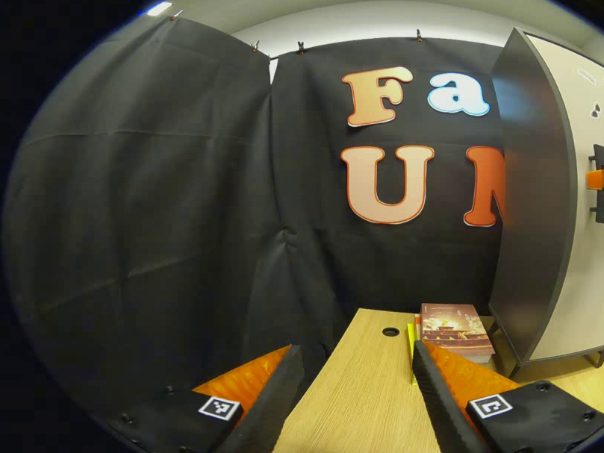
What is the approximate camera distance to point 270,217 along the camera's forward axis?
944 millimetres

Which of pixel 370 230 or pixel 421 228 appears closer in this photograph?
pixel 421 228

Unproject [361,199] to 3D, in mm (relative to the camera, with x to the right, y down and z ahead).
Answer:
(223, -118, 878)

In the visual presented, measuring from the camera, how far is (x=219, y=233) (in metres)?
0.751

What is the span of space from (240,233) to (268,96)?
67.7 cm

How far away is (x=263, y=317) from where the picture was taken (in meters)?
0.891

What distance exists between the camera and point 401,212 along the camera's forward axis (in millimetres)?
812

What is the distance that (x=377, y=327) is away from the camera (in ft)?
2.427

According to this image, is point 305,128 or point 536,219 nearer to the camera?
point 536,219

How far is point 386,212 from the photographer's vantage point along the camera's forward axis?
0.839 meters

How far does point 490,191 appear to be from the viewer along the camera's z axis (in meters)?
0.626

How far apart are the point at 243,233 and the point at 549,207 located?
885 millimetres

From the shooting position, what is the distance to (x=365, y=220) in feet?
2.908

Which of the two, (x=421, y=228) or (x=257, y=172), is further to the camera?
(x=257, y=172)

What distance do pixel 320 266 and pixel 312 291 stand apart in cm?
13.4

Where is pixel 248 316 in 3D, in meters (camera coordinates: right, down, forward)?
(-0.219, 0.385, 0.848)

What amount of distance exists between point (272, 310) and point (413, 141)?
0.931 m

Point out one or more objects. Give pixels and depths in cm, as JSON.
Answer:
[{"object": "matt wood-grain table", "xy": [357, 415], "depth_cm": 35.3}]
